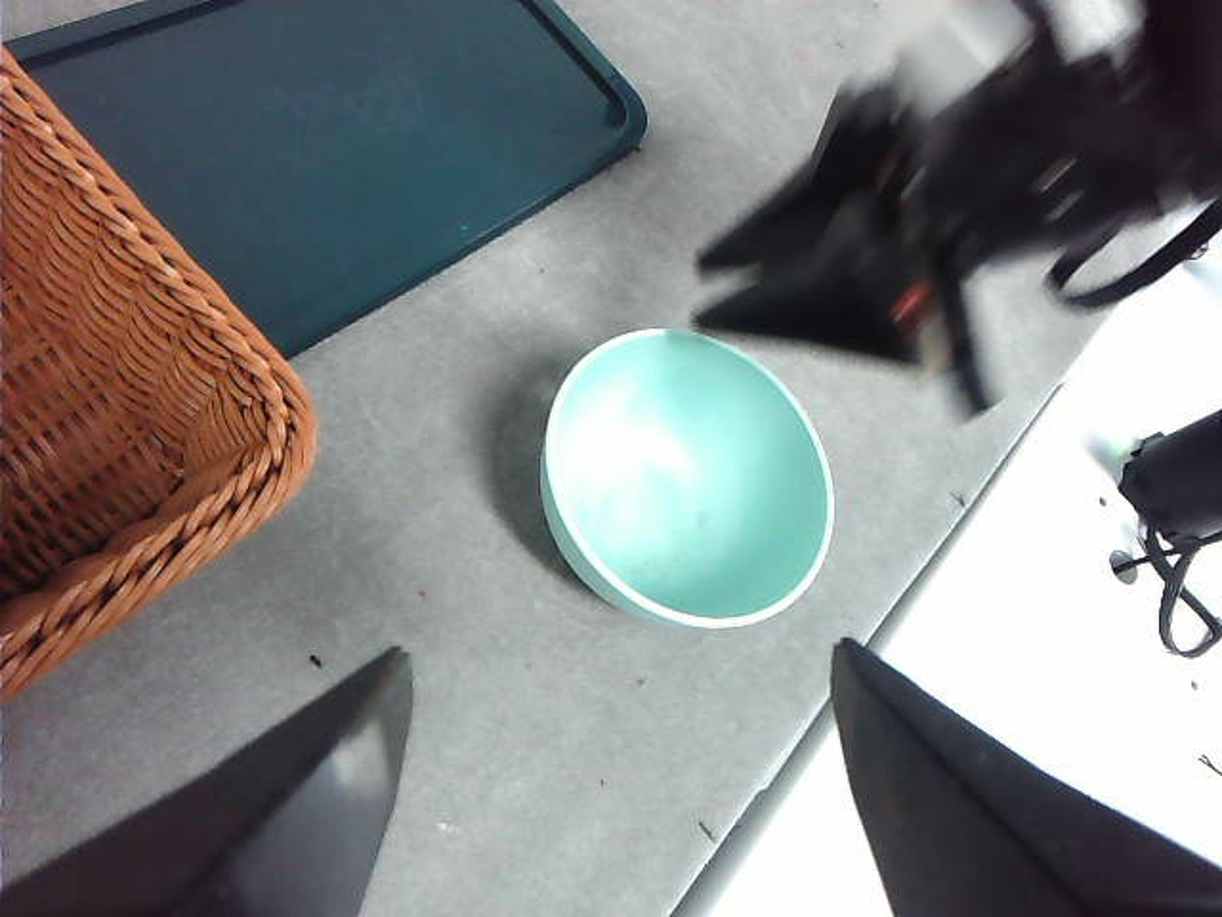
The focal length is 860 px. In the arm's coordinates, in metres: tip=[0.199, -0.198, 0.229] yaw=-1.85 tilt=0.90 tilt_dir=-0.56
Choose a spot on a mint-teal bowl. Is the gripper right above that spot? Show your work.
Mint-teal bowl: pixel (684, 463)
Spot straight below the gripper: (429, 819)
Gap right in the picture ≈ 0.098 m
Gap up in the picture ≈ 0.152 m
Picture right, in the arm's axes = (cos(yaw), sin(yaw)) = (cos(-1.85), sin(-1.85)) = (-0.276, -0.961)
Picture up, in the arm's axes = (-sin(yaw), cos(yaw)) = (0.961, -0.276)
Move = gap right × picture right + gap up × picture up = 0.098 × (-0.276, -0.961) + 0.152 × (0.961, -0.276) = (0.119, -0.136) m
Goal = tip + move = (0.199, -0.198) + (0.119, -0.136) = (0.318, -0.334) m
Length of the move = √(0.119² + (-0.136)²) = 0.181 m
Lined up (within 0.02 m)? 0.181 ≥ 0.02, so no
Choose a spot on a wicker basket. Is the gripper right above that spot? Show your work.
Wicker basket: pixel (159, 425)
Spot straight below the gripper: (429, 819)
Gap right in the picture ≈ -0.108 m
Gap up in the picture ≈ 0.118 m
Picture right, in the arm's axes = (cos(yaw), sin(yaw)) = (cos(-1.85), sin(-1.85)) = (-0.276, -0.961)
Picture up, in the arm's axes = (-sin(yaw), cos(yaw)) = (0.961, -0.276)
Move = gap right × picture right + gap up × picture up = -0.108 × (-0.276, -0.961) + 0.118 × (0.961, -0.276) = (0.143, 0.071) m
Goal = tip + move = (0.199, -0.198) + (0.143, 0.071) = (0.342, -0.127) m
Length of the move = √(0.143² + 0.071²) = 0.160 m
Lined up (within 0.02 m)? 0.160 ≥ 0.02, so no
